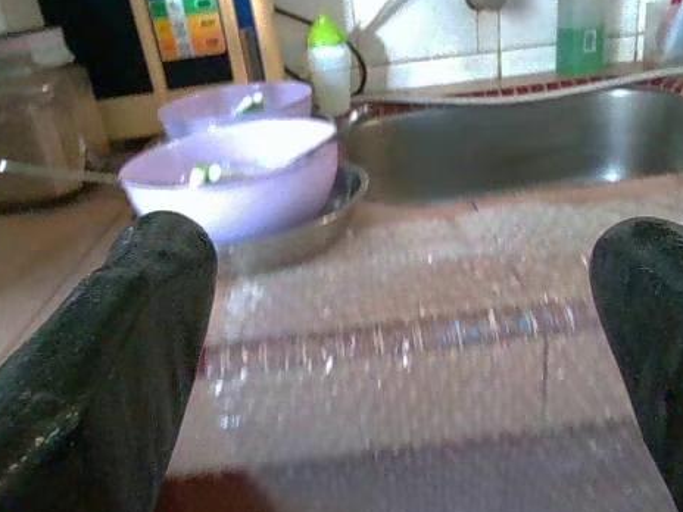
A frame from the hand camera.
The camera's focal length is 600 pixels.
Q1. Not the pixel distance, the real one: how far is the surface at <40, 455> from the surface at <258, 368>?
A1. Approx. 253 millimetres

Q2. How far back from the lens is the surface at <377, 244>?
A2. Approx. 383 millimetres

Q3. Can you tell how far the surface at <440, 412> is from the camera?
A3. Approx. 313 millimetres

Q4. Could you check if the surface at <465, 264> is closer to the camera than 200 millimetres? (yes/no)
A4. No

Q5. Estimate depth: the surface at <40, 455>.
A5. Approx. 57 millimetres

Q6. Q: distance between the surface at <465, 264> and the surface at <440, 412>?
A6. Approx. 87 millimetres

